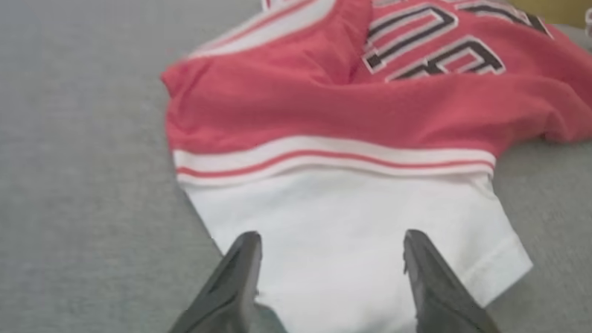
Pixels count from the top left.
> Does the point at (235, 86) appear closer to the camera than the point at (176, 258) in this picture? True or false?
False
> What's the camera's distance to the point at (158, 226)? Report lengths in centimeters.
From the lens, the point at (158, 226) is about 14.8 cm away.
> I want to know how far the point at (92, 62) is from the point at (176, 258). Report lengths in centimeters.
The actual distance between the point at (92, 62) and the point at (176, 258) is close to 13.5 cm.
